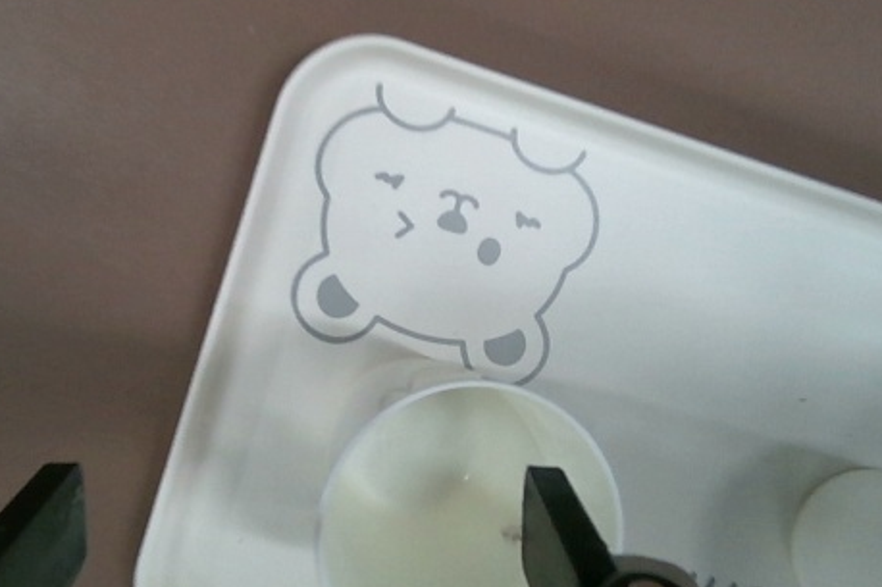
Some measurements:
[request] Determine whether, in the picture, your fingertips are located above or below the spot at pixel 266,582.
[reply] In the picture, the fingertips are above the spot at pixel 266,582.
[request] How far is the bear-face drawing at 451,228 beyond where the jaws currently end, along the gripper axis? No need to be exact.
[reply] Something like 10 centimeters.
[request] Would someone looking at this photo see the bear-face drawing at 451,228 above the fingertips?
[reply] Yes.
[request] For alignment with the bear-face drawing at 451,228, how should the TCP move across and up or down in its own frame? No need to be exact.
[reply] The gripper should go 5 centimeters right and 5 centimeters up.
